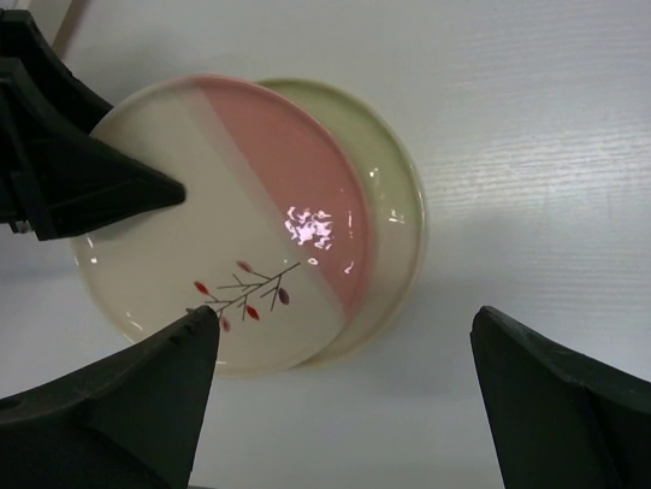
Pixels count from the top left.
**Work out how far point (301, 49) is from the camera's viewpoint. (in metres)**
Close to 0.339m.

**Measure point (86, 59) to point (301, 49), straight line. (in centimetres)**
roughly 19.0cm

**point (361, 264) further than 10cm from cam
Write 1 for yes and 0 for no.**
1

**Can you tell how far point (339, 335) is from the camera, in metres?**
It's 0.333m away.

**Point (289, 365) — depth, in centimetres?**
The depth is 34.4cm.

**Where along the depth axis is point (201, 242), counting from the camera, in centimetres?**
Close to 33.7cm.

